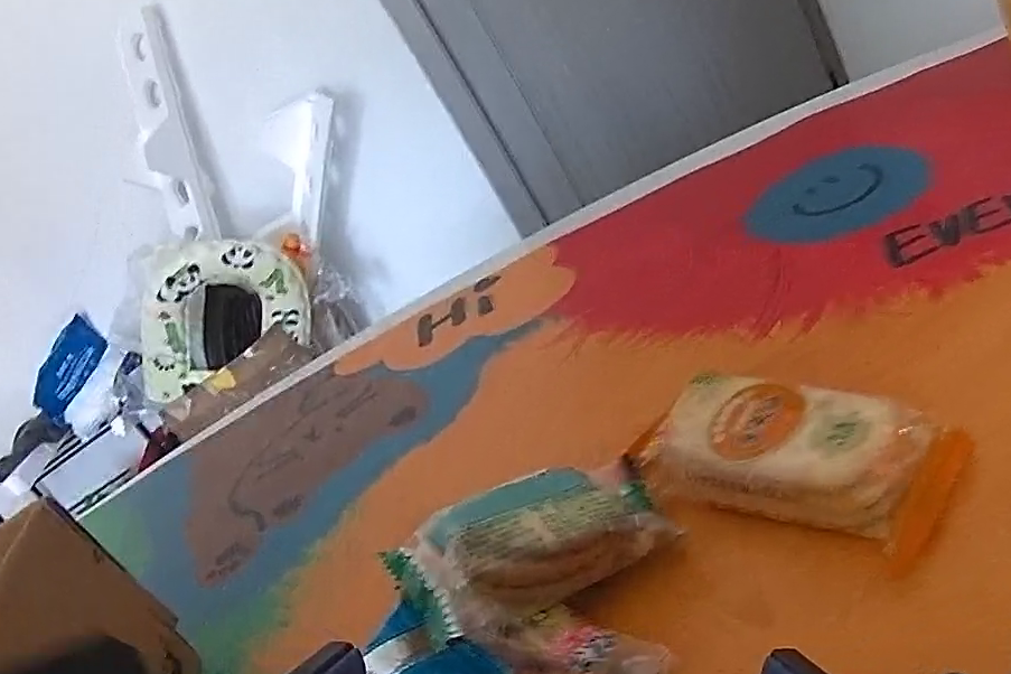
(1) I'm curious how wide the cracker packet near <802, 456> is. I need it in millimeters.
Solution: 39 millimeters
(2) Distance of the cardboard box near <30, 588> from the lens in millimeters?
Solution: 241 millimeters
